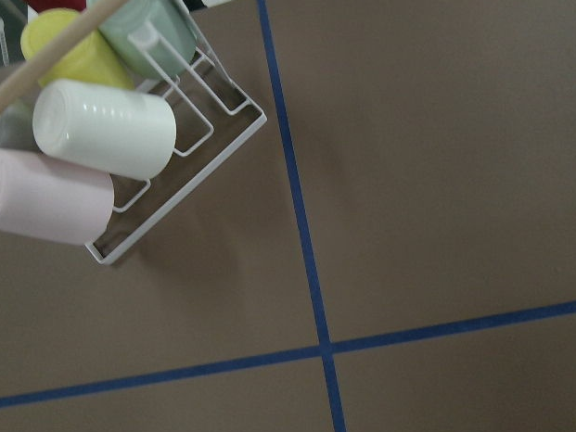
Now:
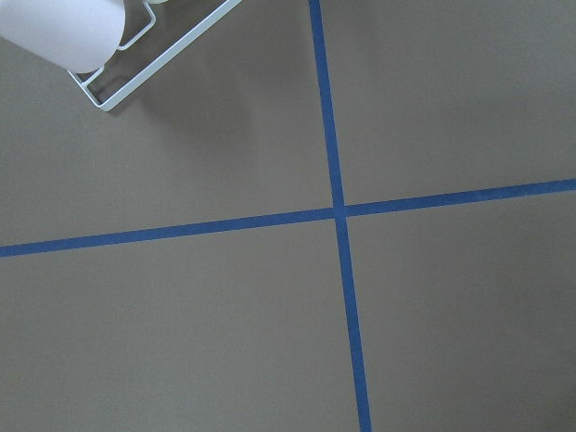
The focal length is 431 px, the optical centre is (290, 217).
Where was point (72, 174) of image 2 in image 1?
[78, 325]
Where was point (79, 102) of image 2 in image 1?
[85, 258]
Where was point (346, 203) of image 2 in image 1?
[331, 340]
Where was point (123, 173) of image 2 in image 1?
[123, 322]
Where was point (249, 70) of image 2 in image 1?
[234, 219]
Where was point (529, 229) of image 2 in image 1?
[520, 359]
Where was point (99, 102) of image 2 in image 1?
[102, 257]
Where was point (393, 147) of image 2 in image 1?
[373, 282]
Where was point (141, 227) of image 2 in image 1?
[138, 374]
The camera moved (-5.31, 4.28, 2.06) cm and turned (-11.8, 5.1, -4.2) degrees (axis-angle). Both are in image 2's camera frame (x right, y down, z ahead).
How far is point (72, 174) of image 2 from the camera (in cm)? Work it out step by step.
Match in image 1: (78, 325)
Lens distortion: small
Corrected for the turn = (78, 325) rotated by (11.8, -5.1, 4.2) degrees = (30, 220)
Disparity in y = 220 - 174 = 46 px
Pixels from centre = 220 - 217 = 3 px
Depth = (focal length · move down - pixels from centre · move ahead) / disparity = (431 · 4.28 - 3 · 2.06) / 46 = (1844.68 - 6.18) / 46 = 1838.5 / 46 = 40.0 cm
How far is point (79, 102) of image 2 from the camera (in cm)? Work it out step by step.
Match in image 1: (85, 258)
Lens distortion: small
Corrected for the turn = (85, 258) rotated by (11.8, -5.1, 4.2) degrees = (35, 151)
Disparity in y = 151 - 102 = 49 px
Pixels from centre = 151 - 217 = -66 px
Depth = (focal length · move down - pixels from centre · move ahead) / disparity = (431 · 4.28 - (-66) · 2.06) / 49 = (1844.68 - (-135.96)) / 49 = 1980.64 / 49 = 40.4 cm
